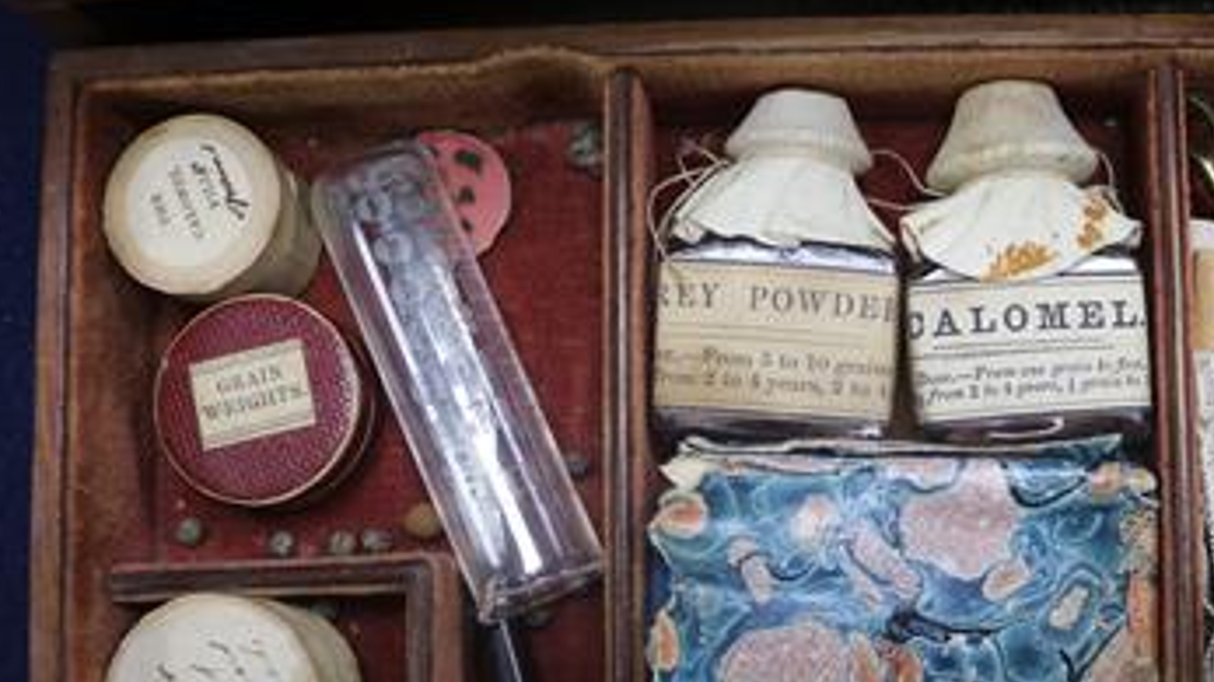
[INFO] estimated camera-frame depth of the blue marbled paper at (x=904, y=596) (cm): 29.2
